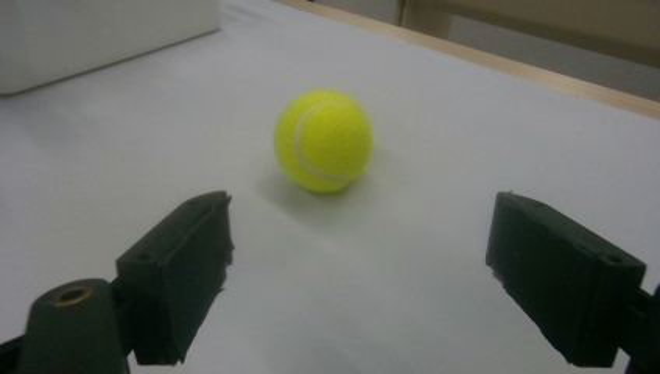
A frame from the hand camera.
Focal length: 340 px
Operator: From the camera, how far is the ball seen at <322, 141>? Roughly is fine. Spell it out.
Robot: Eight inches
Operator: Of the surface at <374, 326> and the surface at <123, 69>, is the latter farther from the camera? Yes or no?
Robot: Yes
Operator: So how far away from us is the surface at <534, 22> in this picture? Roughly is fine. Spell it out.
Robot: Fifty-four inches
